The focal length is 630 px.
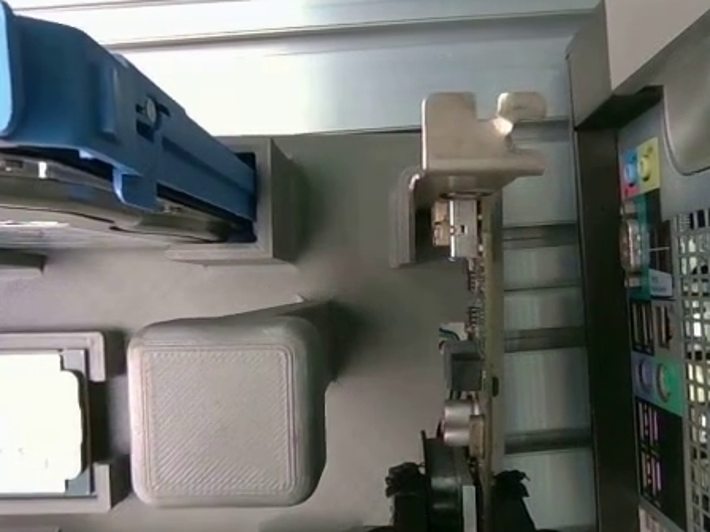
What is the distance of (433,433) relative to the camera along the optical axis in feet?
0.760

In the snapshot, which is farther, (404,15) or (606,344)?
(404,15)

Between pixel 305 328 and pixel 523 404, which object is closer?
pixel 305 328

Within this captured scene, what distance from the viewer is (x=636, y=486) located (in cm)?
21.3

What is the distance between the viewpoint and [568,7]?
0.234m

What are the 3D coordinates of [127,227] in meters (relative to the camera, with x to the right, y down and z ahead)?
(-0.050, -0.008, 0.144)

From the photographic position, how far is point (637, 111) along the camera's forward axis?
0.193m

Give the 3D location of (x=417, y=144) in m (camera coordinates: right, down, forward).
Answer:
(0.024, -0.045, 0.234)

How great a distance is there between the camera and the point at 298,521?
23.4 centimetres

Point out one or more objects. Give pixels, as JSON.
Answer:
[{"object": "gpu", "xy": [474, 319]}]

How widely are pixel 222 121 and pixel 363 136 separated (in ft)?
0.178

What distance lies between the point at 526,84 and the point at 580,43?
0.099 ft

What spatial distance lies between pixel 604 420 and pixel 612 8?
0.136 meters

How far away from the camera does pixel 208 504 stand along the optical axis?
0.095 meters

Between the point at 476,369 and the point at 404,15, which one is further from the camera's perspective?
the point at 404,15

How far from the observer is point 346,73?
0.241 metres

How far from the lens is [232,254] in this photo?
20.0cm
